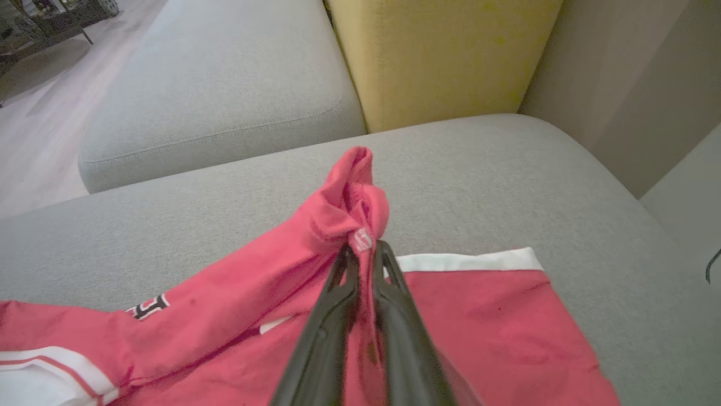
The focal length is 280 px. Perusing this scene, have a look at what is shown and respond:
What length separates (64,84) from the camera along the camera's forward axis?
1.73 metres

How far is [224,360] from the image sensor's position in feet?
0.58

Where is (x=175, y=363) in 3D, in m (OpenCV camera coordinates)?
(-0.124, 0.109, 0.182)

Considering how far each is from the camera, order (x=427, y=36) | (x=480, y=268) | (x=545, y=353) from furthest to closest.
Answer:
(x=427, y=36) > (x=480, y=268) > (x=545, y=353)

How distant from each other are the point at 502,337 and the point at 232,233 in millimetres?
240

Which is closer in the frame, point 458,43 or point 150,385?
point 150,385

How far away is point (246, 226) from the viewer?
0.27 metres

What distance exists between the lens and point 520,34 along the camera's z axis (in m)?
0.40

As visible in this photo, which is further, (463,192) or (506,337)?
(463,192)

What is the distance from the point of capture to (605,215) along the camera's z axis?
264 mm

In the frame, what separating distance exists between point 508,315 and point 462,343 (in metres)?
0.04

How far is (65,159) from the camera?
119.3 cm

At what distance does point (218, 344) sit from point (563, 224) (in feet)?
1.00

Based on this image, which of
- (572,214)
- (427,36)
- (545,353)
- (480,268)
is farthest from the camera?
(427,36)

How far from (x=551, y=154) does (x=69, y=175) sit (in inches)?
65.30

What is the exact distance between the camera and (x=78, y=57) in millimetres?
2002

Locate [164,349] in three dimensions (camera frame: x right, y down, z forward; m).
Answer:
(-0.136, 0.103, 0.188)

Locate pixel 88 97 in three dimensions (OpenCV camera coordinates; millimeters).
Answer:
(-1575, -602, 1541)

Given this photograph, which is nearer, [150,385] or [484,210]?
[150,385]

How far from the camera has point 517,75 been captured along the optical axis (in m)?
0.46

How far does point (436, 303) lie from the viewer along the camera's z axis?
0.636 ft

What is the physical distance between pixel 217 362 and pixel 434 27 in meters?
0.46

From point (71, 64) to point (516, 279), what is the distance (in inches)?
119.75
